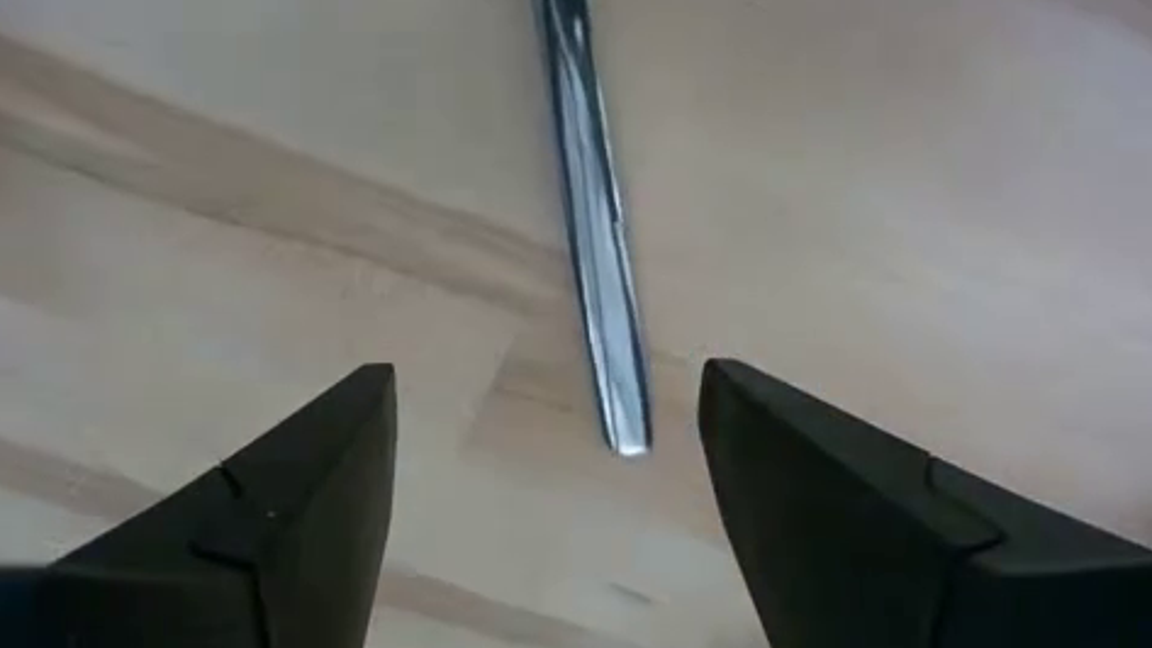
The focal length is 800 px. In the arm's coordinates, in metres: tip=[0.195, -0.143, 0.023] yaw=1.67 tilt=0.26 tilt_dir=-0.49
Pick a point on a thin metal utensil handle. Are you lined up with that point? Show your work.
Thin metal utensil handle: pixel (583, 179)
Where the gripper would land: (579, 275)
Offset right in the image ≈ 0.000 m
Offset up in the image ≈ 0.018 m
Image right, in the arm's axes = (cos(yaw), sin(yaw)) = (cos(1.67), sin(1.67)) = (-0.099, 0.995)
Image up, in the arm's axes = (-sin(yaw), cos(yaw)) = (-0.995, -0.099)
Move = offset right * image right + offset up * image up = 0.000 * (-0.099, 0.995) + 0.018 * (-0.995, -0.099) = (-0.018, -0.002) m
New position = tip + move = (0.195, -0.143) + (-0.018, -0.002) = (0.177, -0.145) m
Length of the move = sqrt((-0.018)^2 + (-0.002)^2) = 0.018 m
Lined up (within 0.02 m)? 0.018 < 0.02, so yes
